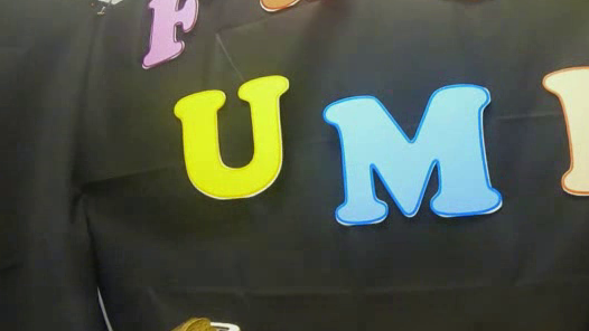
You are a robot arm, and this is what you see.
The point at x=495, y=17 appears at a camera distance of 66 cm.
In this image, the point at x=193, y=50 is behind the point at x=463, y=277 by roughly 31 cm.
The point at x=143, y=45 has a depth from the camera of 94 cm.
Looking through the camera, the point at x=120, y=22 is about 100 cm away.
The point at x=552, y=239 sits 57 cm from the camera.
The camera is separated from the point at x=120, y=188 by 97 cm.
